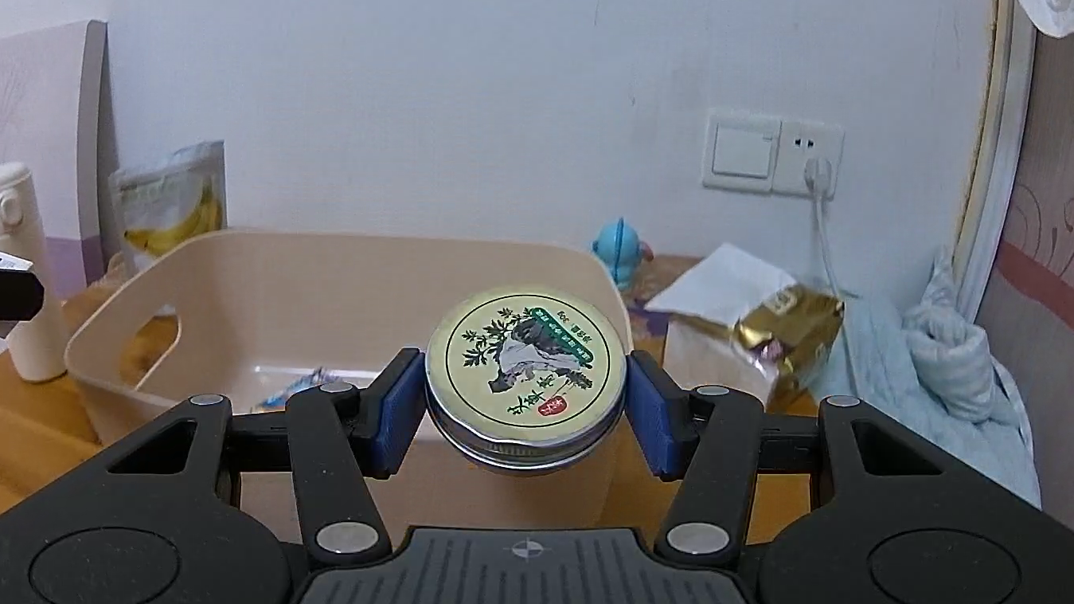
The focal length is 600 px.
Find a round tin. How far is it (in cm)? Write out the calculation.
Position in the image: (525, 370)
Endpoints: (427, 379), (624, 379)
Size in the image = 624 - 427 = 197 px
Real size ≈ 4.4 cm
Distance = focal length · real size / size in the image = 600 · 4.4 / 197 = 13.4 cm
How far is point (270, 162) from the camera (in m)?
0.688
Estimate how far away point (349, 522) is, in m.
0.061
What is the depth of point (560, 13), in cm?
61.2
